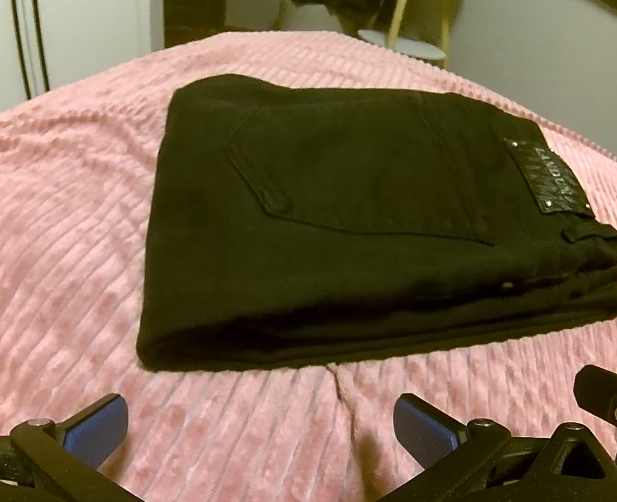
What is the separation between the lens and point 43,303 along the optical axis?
224 millimetres

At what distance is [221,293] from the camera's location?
222 millimetres

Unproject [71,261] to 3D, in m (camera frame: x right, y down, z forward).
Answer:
(-0.159, 0.004, 0.251)

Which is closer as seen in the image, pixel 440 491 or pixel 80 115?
pixel 440 491

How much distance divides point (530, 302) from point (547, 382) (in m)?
0.055

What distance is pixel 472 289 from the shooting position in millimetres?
244

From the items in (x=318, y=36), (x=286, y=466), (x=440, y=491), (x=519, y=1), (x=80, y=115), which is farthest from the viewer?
(x=519, y=1)

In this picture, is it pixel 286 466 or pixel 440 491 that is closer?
pixel 440 491

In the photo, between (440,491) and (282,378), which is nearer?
(440,491)

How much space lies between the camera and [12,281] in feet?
0.756

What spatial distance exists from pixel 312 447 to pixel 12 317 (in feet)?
0.648

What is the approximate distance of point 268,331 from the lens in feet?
0.709

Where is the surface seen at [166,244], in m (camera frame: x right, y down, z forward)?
(-0.088, -0.005, 0.250)

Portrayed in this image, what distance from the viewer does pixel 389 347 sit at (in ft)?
0.764

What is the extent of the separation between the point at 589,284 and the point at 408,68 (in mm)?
483

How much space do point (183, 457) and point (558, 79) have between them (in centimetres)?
222.5

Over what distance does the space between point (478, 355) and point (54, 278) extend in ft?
0.905

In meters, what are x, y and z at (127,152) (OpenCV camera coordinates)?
(-0.163, -0.094, 0.353)

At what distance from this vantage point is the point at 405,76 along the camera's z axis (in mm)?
600

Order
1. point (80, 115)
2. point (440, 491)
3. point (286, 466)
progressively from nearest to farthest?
1. point (440, 491)
2. point (286, 466)
3. point (80, 115)

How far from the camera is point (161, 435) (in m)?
0.179

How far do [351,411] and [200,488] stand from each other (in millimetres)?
87

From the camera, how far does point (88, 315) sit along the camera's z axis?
225 mm
